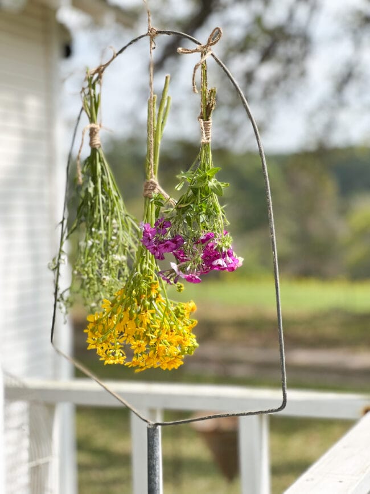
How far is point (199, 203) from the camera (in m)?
2.198
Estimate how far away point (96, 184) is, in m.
2.412
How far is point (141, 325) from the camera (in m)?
2.227
